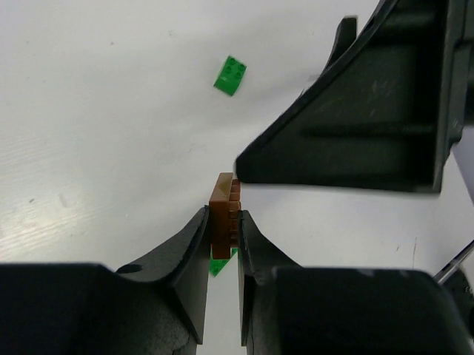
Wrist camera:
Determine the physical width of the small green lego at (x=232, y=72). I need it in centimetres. 3.3 cm.
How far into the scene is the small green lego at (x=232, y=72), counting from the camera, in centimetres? 41.8 cm.
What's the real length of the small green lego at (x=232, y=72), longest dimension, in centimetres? 4.9 cm.
